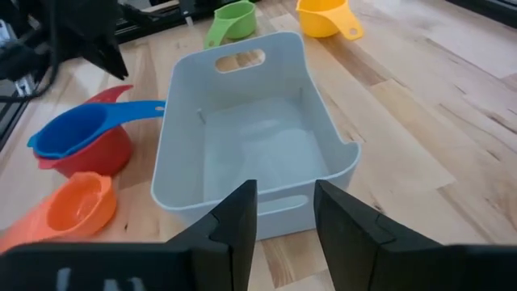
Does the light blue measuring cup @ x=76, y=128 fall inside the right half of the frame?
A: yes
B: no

B

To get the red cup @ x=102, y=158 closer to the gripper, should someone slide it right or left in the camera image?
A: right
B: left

A

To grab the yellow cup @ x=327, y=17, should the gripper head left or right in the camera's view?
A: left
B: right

B

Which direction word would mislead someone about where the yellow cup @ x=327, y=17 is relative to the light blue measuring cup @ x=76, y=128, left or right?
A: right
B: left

B

